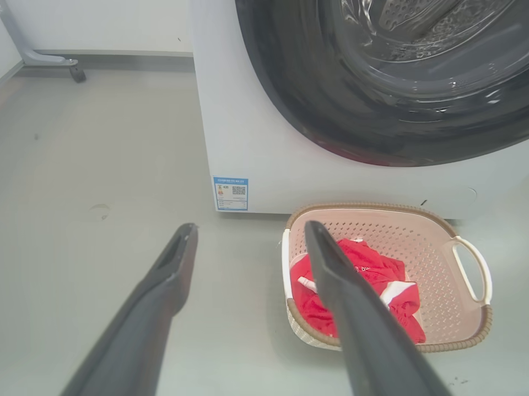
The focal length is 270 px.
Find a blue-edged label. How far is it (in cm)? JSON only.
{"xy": [230, 187], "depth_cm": 54.8}
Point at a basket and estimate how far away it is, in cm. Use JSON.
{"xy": [404, 231], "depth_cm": 52.2}
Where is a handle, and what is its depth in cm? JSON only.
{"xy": [460, 240], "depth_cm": 43.7}
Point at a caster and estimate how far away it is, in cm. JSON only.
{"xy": [76, 72], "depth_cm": 102.2}
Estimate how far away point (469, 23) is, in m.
0.31
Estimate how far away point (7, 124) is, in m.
0.86
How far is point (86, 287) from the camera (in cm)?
53.9
